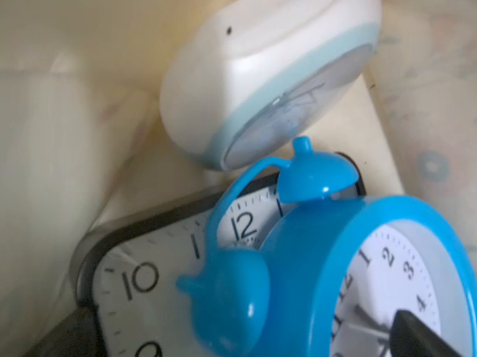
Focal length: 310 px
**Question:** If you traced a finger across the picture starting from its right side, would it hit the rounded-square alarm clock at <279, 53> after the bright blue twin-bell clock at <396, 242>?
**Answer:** yes

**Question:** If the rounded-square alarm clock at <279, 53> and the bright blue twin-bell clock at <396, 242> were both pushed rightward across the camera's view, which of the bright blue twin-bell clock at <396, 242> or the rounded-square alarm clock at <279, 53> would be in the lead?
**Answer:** the bright blue twin-bell clock

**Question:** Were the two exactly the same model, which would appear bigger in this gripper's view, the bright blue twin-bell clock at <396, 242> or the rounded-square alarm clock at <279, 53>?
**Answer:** the rounded-square alarm clock

